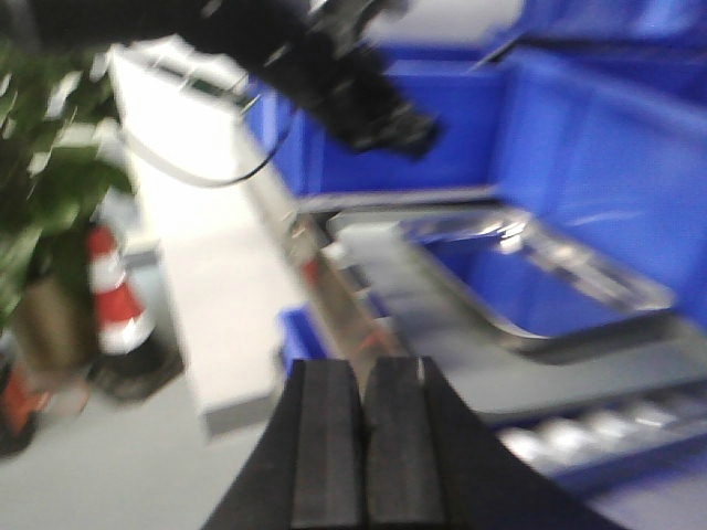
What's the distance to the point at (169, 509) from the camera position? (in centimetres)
About 111.1 cm.
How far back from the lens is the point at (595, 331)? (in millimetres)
About 421 mm.
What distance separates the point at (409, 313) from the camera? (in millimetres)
About 481 mm.
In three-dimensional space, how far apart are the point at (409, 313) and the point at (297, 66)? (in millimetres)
About 237 mm.
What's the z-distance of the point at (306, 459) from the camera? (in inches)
About 3.3 in.
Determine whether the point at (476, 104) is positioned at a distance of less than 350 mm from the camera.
No.
